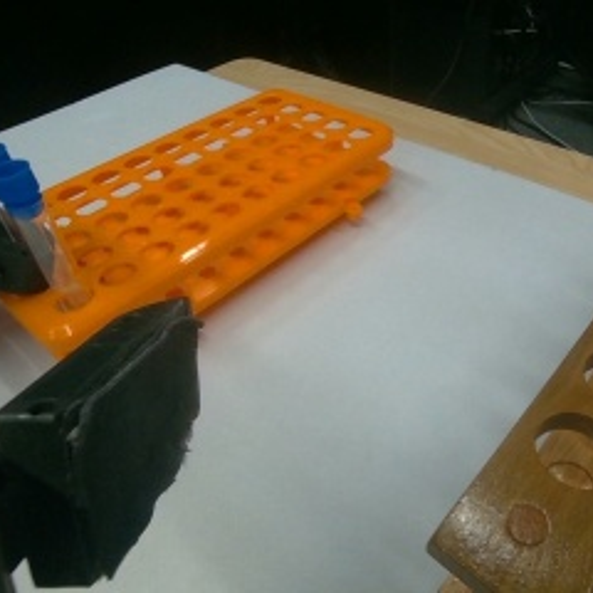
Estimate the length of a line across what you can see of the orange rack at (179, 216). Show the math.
Real size ~ 24.0 cm
Edges: (6, 303), (389, 129)
Size in pixels = sqrt((389 - 6)**2 + (303 - 129)**2) = 421 px
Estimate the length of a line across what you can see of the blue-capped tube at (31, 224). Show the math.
Real size ~ 6.6 cm
Edges: (0, 163), (72, 306)
Size in pixels = sqrt((72 - 0)**2 + (306 - 163)**2) = 160 px
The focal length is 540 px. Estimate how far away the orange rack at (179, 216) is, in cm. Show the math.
Distance from the camera = focal length * real size / size in pixels = 540 * 24.0 / 421 = 30.8 cm
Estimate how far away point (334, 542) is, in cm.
21.0
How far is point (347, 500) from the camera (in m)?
0.223
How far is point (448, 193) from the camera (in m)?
0.385
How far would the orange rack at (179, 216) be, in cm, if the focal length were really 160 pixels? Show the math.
Distance from the camera = focal length * real size / size in pixels = 160 * 24.0 / 421 = 9.1 cm
